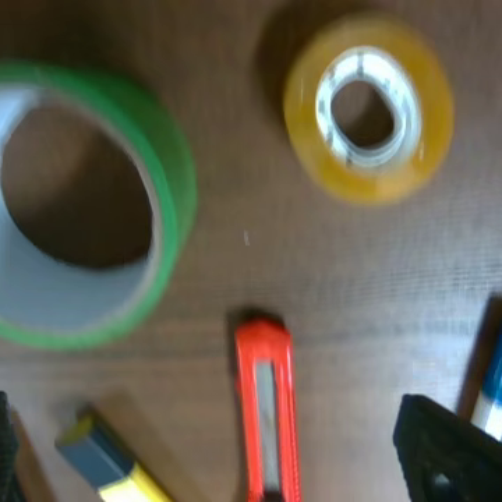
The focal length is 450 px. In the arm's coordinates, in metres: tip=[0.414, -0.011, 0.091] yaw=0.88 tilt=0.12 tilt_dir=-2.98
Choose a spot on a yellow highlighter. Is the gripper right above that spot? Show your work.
Yellow highlighter: at (89, 445)
Going straight down, the gripper lands at: (230, 250)
Offset right in the image ≈ -0.064 m
Offset up in the image ≈ -0.096 m
Image right, in the arm's axes = (cos(yaw), sin(yaw)) = (cos(0.88), sin(0.88)) = (0.637, 0.771)
Image up, in the arm's axes = (-sin(yaw), cos(yaw)) = (-0.771, 0.637)
Move = offset right · image right + offset up · image up = -0.064 · (0.637, 0.771) + (-0.096) · (-0.771, 0.637) = (0.033, -0.110) m
Goal = tip + move = (0.414, -0.011) + (0.033, -0.110) = (0.447, -0.121) m
Distance to move = √(0.033² + (-0.110)²) = 0.115 m
Lined up (within 0.02 m)? 0.115 ≥ 0.02, so no
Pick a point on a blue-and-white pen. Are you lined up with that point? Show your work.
Blue-and-white pen: at (501, 395)
Going straight down, the gripper lands at: (230, 250)
Offset right in the image ≈ 0.114 m
Offset up in the image ≈ -0.055 m
Image right, in the arm's axes = (cos(yaw), sin(yaw)) = (cos(0.88), sin(0.88)) = (0.637, 0.771)
Image up, in the arm's axes = (-sin(yaw), cos(yaw)) = (-0.771, 0.637)
Move = offset right · image right + offset up · image up = 0.114 · (0.637, 0.771) + (-0.055) · (-0.771, 0.637) = (0.115, 0.053) m
Goal = tip + move = (0.414, -0.011) + (0.115, 0.053) = (0.529, 0.042) m
Distance to move = √(0.115² + 0.053²) = 0.127 m
Lined up (within 0.02 m)? 0.127 ≥ 0.02, so no
